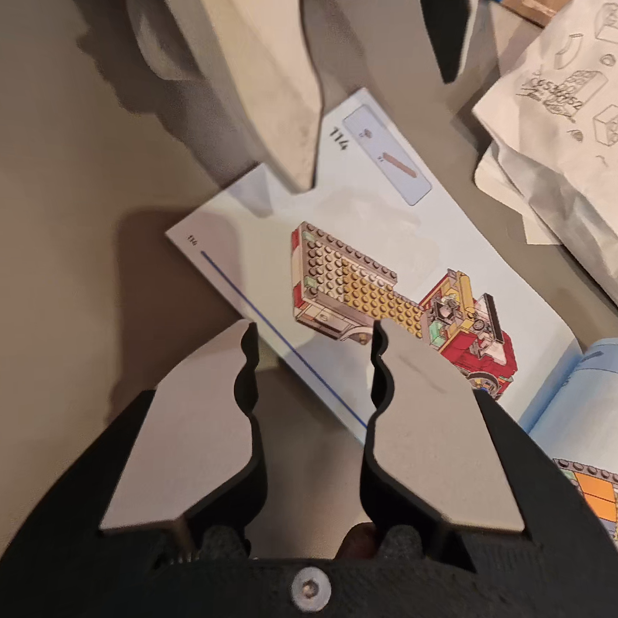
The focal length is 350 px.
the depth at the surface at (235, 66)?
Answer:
Along the camera's viewing axis, the surface at (235, 66) is 82 millimeters out.
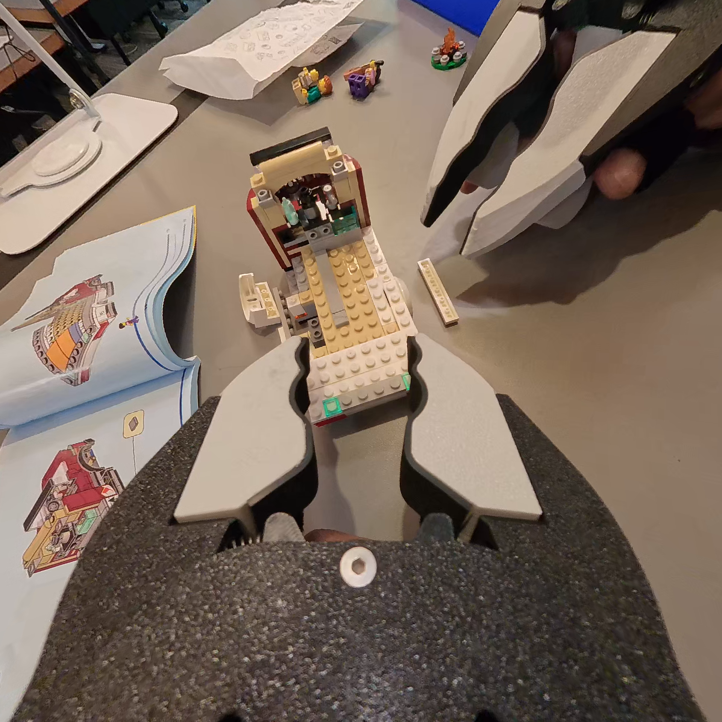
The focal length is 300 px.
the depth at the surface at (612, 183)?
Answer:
Along the camera's viewing axis, the surface at (612, 183) is 126 millimeters out.
